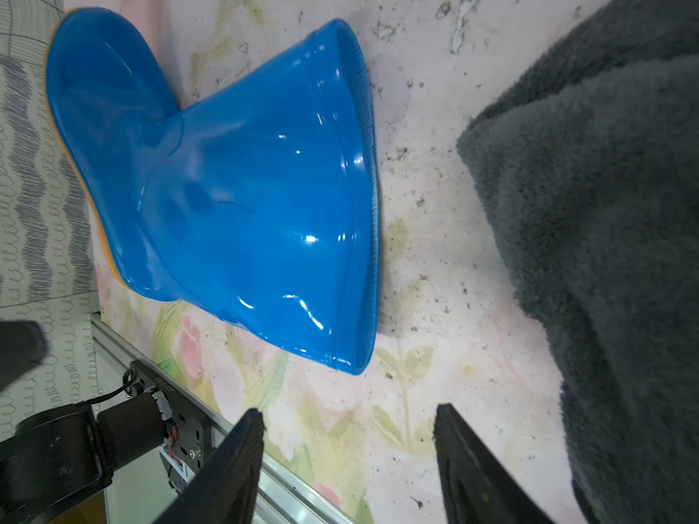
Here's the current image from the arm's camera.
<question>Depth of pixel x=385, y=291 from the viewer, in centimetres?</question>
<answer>17.8cm, roughly.</answer>
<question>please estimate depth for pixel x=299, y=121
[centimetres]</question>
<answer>I'd estimate 15.1cm.</answer>
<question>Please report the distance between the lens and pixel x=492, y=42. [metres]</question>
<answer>Maybe 0.133m.</answer>
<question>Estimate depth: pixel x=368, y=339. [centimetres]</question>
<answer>I'd say 16.4cm.</answer>
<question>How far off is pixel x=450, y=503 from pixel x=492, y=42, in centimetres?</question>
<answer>Straight line: 16.8cm.</answer>
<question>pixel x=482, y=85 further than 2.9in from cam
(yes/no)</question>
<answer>yes</answer>
